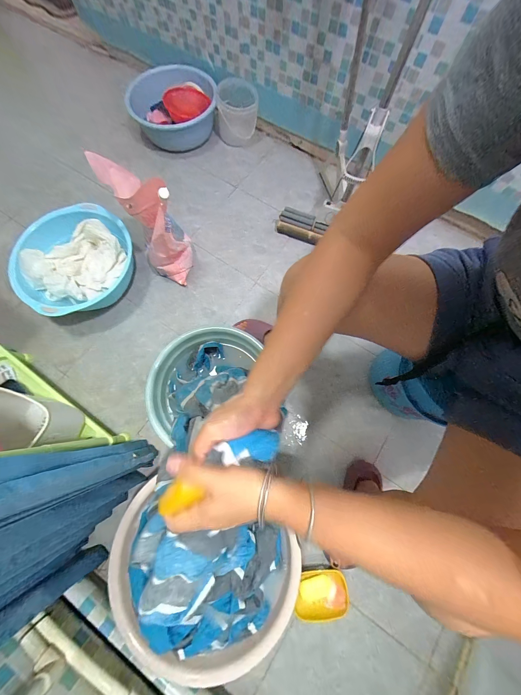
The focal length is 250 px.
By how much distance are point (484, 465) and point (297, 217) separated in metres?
0.83

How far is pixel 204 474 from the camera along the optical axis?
0.817 ft

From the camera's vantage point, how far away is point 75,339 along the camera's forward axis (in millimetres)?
806

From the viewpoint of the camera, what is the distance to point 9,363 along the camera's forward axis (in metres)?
0.69

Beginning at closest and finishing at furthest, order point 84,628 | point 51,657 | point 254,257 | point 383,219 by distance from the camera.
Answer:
1. point 383,219
2. point 51,657
3. point 84,628
4. point 254,257

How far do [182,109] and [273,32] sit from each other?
42.7cm

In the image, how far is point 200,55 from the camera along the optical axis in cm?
97.2

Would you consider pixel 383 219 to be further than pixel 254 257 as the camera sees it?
No

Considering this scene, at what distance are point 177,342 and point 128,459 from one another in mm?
301

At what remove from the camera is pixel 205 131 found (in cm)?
99.3

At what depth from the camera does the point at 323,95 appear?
855 millimetres

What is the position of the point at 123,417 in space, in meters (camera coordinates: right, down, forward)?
(-0.405, 0.206, 0.733)

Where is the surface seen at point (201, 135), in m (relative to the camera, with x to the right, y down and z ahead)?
(-0.238, -0.859, 1.004)

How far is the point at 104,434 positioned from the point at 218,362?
345 millimetres

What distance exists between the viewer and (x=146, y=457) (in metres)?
0.65

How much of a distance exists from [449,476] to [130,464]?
631 mm

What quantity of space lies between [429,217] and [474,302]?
22.6cm

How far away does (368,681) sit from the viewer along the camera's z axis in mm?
564

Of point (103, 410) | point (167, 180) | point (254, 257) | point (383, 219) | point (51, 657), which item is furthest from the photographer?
point (167, 180)

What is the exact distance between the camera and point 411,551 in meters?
0.20

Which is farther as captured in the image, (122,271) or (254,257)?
(254,257)

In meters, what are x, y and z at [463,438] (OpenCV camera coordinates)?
(0.334, 0.149, 0.407)

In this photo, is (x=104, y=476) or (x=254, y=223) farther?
(x=254, y=223)
